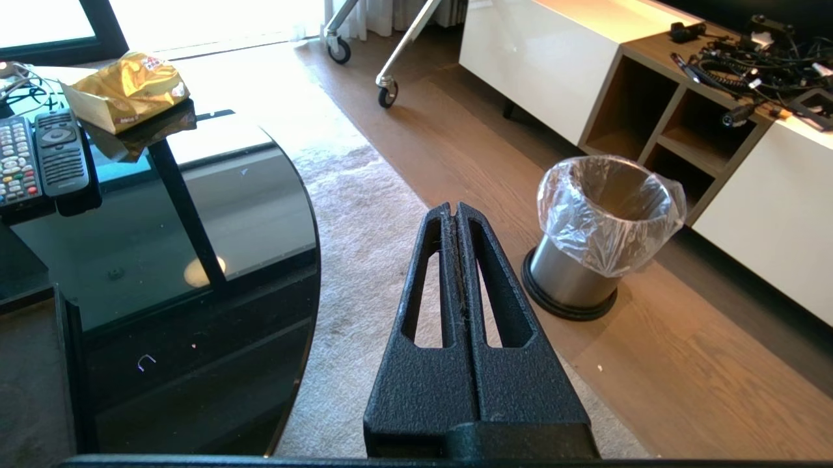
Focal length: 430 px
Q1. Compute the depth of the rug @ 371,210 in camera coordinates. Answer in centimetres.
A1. Approximately 115 centimetres.

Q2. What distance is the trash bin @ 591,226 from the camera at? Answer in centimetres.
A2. Approximately 74 centimetres.

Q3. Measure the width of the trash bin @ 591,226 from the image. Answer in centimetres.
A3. Approximately 21 centimetres.

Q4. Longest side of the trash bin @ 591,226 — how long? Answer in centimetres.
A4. Approximately 36 centimetres.

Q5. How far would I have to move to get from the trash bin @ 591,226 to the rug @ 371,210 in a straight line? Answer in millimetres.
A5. Approximately 593 millimetres.

